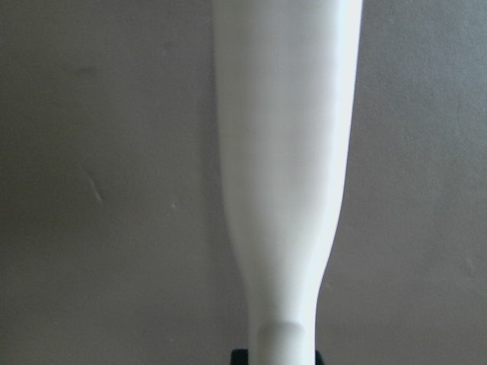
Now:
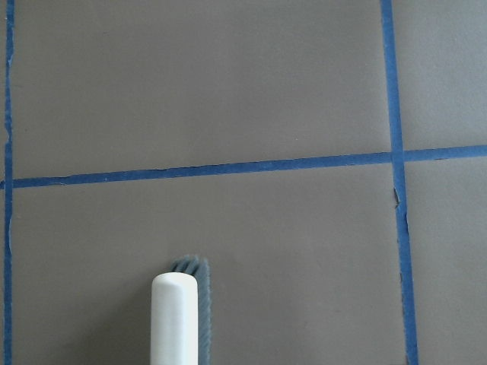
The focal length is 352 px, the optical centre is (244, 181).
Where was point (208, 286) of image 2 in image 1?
out of view
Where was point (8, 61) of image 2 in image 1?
out of view
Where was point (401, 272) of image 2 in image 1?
out of view
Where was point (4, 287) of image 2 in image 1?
out of view
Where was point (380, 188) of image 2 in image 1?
out of view
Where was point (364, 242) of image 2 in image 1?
out of view
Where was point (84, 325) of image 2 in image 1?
[115, 32]
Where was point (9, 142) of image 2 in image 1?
out of view
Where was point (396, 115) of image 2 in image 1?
out of view
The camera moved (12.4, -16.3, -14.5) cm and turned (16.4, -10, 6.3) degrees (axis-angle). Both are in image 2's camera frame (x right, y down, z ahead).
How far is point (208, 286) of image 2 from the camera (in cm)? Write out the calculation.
Same point in image 1: out of view, so can't triangulate
Estimated depth ≈ 34.2 cm
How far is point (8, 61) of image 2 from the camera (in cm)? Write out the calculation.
Same point in image 1: out of view, so can't triangulate
Estimated depth ≈ 39.1 cm
